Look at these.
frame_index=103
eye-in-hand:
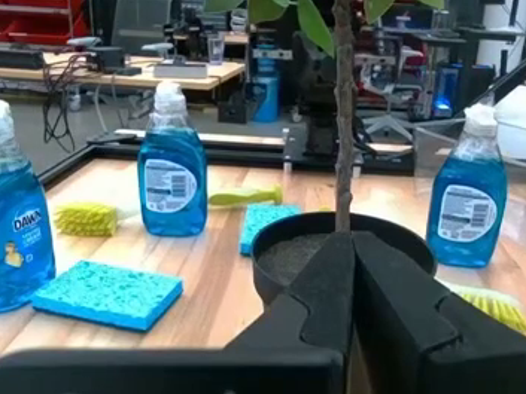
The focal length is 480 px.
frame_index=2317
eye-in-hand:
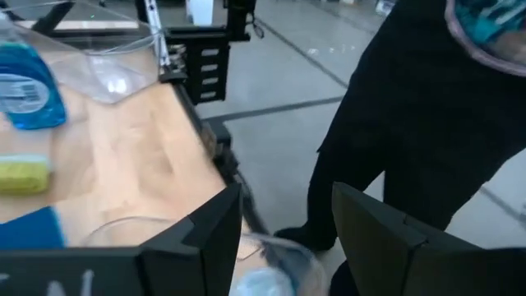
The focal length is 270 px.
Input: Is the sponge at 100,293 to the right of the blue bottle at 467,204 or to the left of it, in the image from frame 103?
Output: Left
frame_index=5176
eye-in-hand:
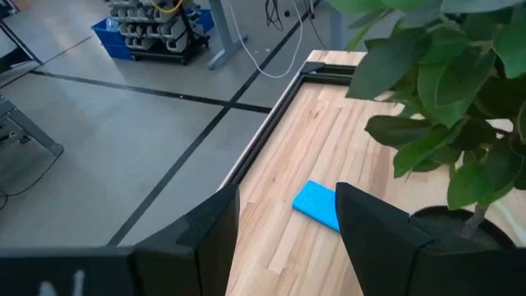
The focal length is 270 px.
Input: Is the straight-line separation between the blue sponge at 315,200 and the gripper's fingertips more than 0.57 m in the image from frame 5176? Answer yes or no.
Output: No
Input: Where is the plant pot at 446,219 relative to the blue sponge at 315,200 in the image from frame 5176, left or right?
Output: Right
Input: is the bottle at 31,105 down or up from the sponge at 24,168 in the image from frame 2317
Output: Up
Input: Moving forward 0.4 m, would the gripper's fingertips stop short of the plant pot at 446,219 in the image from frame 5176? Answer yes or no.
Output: No
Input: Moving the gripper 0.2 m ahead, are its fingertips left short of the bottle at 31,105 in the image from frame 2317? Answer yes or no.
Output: Yes
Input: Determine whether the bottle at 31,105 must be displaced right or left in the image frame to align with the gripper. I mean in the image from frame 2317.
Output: Right
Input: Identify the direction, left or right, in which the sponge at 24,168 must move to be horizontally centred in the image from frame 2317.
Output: Right
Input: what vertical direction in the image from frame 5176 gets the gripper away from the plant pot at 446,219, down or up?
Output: Up
